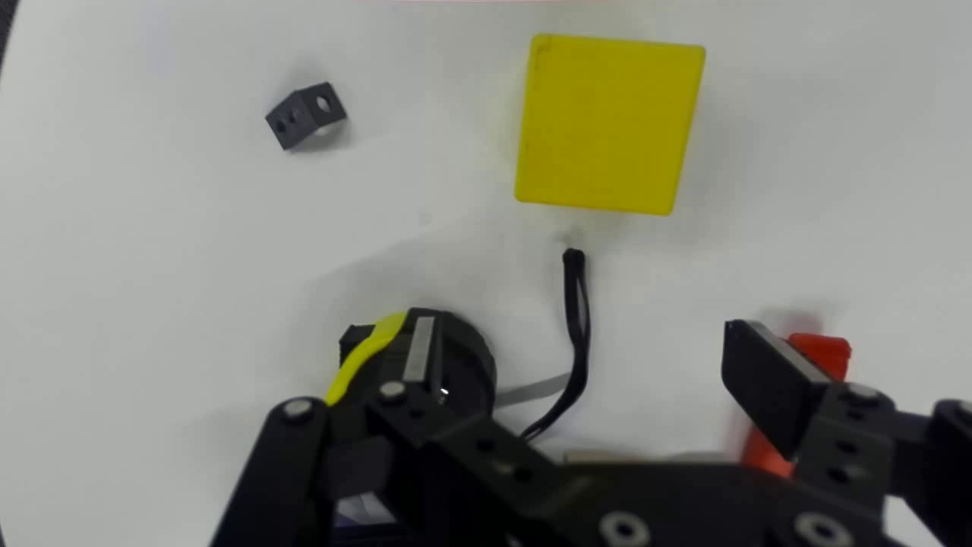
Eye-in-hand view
Q1. Give me the range from the camera to the rounded black tape measure. Round it. Tell me briefly.
A1. 21 cm from the camera.

Q2. Width of the bright yellow cube-shaped block greater than 3 cm? (Y/N)
A2. Y

Q3. For this photo, is the bright yellow cube-shaped block or the smooth round white table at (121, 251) closer to the camera? Answer in a sentence.
A3. The bright yellow cube-shaped block is closer to the camera.

Q4. At what distance from the camera does the thin black looped strap appear? Round it. Answer in a sentence.
A4. It's about 23 cm away.

Q5. How far from the camera would you say the small dark grey angled bracket is? Round it. Tell me briefly.
A5. Estimated at 20 cm.

Q6. Whats the length of the small dark grey angled bracket
Round it. Tell me briefly.
A6. Probably 3 cm.

